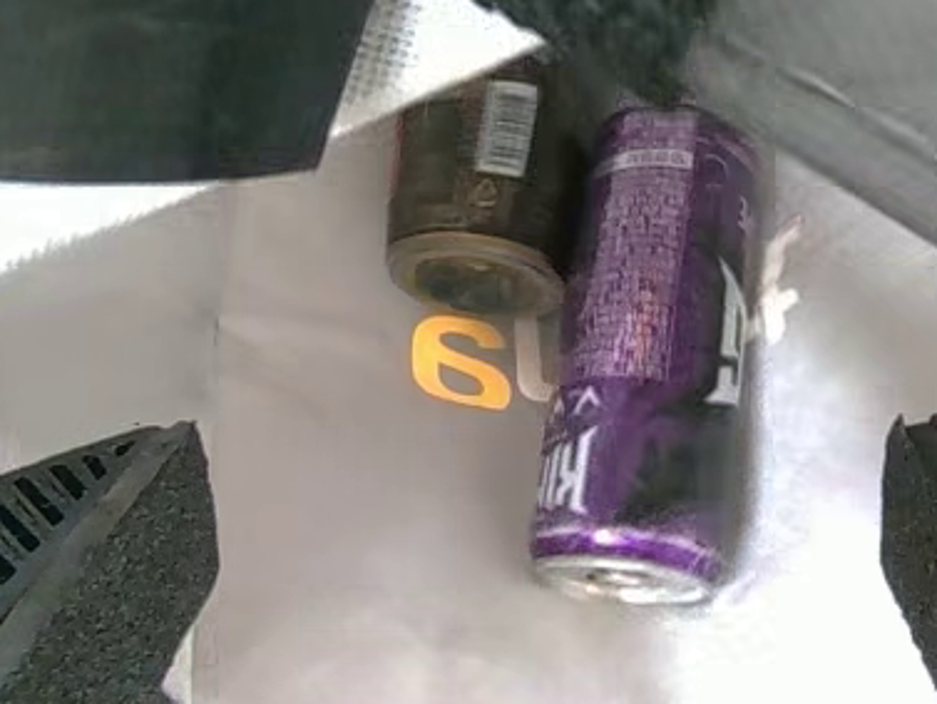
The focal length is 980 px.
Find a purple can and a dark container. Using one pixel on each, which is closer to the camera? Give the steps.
Purple can: at (652, 349), depth: about 28.2 cm
Dark container: at (475, 200), depth: about 31.2 cm
Depths: 28.2 < 31.2
Closer to the camera: purple can
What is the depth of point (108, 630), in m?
0.090
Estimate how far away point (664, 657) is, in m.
0.286
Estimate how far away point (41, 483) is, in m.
0.096
